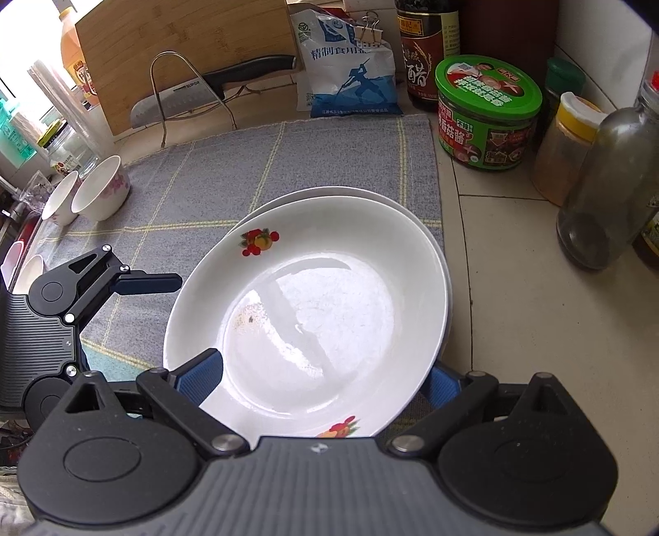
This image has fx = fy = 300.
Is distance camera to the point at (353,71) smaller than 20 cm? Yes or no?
no

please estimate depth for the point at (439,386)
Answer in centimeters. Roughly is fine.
approx. 11 cm

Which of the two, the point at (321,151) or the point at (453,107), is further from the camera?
the point at (321,151)

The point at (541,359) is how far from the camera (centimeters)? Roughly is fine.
approx. 17 cm

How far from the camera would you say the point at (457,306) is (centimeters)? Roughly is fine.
approx. 21 cm

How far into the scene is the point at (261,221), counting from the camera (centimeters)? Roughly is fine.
approx. 20 cm

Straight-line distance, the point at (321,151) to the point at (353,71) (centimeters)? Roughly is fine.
approx. 11 cm

